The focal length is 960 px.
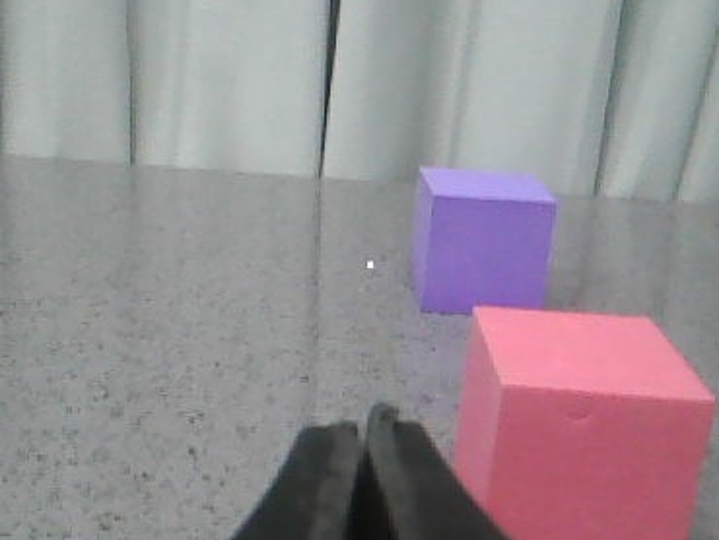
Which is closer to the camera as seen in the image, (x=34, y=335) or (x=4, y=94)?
(x=34, y=335)

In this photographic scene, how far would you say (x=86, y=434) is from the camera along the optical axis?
33.6 centimetres

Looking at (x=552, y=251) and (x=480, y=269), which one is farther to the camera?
(x=552, y=251)

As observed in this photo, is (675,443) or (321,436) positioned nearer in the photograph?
(321,436)

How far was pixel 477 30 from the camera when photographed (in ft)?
2.23

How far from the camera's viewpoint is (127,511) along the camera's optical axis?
0.29 metres

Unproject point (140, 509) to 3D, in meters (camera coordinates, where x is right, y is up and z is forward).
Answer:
(-0.067, -0.074, 0.296)

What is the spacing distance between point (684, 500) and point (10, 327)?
285 mm

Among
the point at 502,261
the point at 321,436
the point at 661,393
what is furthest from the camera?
the point at 502,261

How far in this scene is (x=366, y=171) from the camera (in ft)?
2.32

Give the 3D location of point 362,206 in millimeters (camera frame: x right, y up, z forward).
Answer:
(2, 43, 646)

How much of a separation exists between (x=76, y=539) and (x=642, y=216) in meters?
0.51

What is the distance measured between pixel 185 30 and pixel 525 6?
0.24m

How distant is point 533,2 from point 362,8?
11.8 centimetres

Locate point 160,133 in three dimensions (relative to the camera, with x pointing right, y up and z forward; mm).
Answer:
(-146, 100, 702)

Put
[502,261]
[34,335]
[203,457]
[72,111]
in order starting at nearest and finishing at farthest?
[203,457]
[34,335]
[502,261]
[72,111]

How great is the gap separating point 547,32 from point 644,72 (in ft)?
0.26

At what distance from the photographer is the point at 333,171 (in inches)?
27.73

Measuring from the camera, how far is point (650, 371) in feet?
0.92

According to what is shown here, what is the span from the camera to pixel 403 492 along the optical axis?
93 mm

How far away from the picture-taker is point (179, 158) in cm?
70.5

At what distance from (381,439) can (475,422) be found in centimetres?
19.7

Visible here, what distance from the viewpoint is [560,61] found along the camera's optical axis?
2.213 ft
